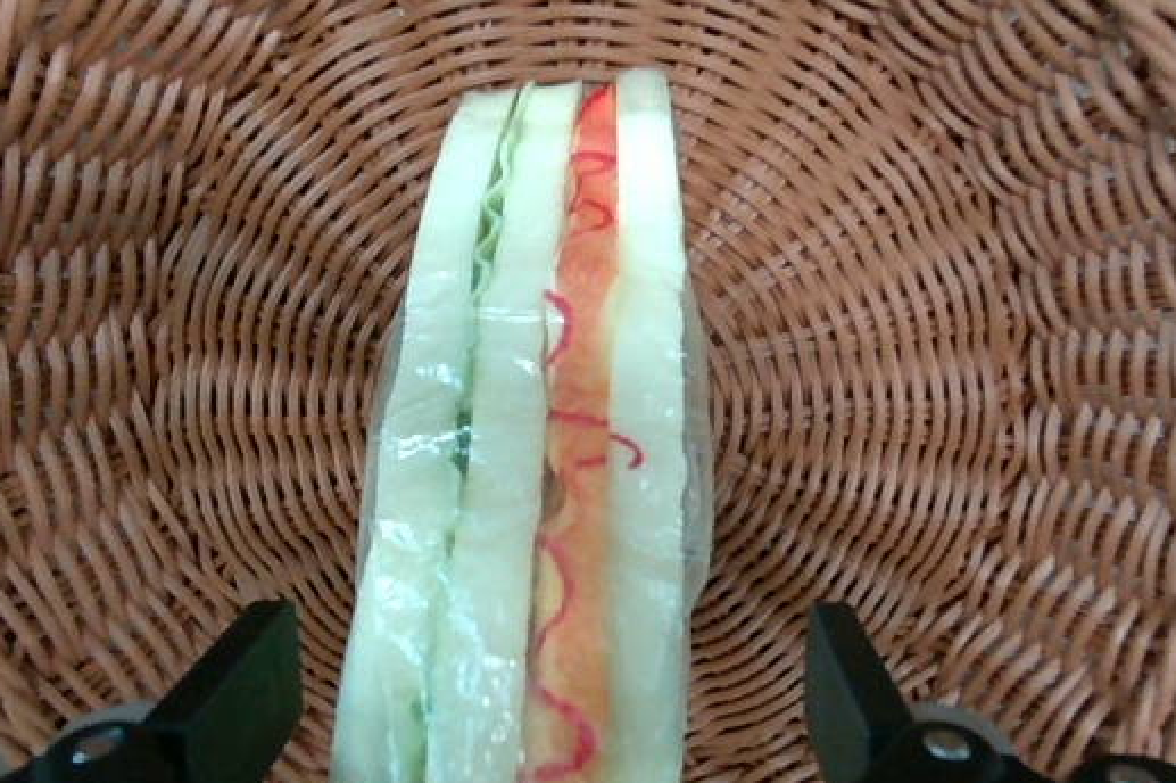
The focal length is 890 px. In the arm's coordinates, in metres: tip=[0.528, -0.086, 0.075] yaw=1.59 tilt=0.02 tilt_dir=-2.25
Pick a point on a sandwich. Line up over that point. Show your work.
Sandwich: pixel (540, 508)
Spot straight below the gripper: (559, 620)
Offset right in the image ≈ 0.000 m
Offset up in the image ≈ 0.031 m
Image right, in the arm's axes = (cos(yaw), sin(yaw)) = (cos(1.59), sin(1.59)) = (-0.019, 1.000)
Image up, in the arm's axes = (-sin(yaw), cos(yaw)) = (-1.000, -0.019)
Move = offset right * image right + offset up * image up = 0.000 * (-0.019, 1.000) + 0.031 * (-1.000, -0.019) = (-0.031, -0.001) m
Goal = tip + move = (0.528, -0.086) + (-0.031, -0.001) = (0.497, -0.087) m
Length of the move = sqrt((-0.031)^2 + (-0.001)^2) = 0.031 m
Lined up already (within 0.02 m)? 0.031 >= 0.02, so no
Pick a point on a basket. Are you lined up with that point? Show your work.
Basket: pixel (983, 235)
Spot straight below the gripper: (559, 620)
Offset right in the image ≈ 0.098 m
Offset up in the image ≈ 0.068 m
Image right, in the arm's axes = (cos(yaw), sin(yaw)) = (cos(1.59), sin(1.59)) = (-0.019, 1.000)
Image up, in the arm's axes = (-sin(yaw), cos(yaw)) = (-1.000, -0.019)
Move = offset right * image right + offset up * image up = 0.098 * (-0.019, 1.000) + 0.068 * (-1.000, -0.019) = (-0.070, 0.097) m
Goal = tip + move = (0.528, -0.086) + (-0.070, 0.097) = (0.458, 0.011) m
Length of the move = sqrt((-0.070)^2 + 0.097^2) = 0.120 m
Lined up (within 0.02 m)? 0.120 >= 0.02, so no
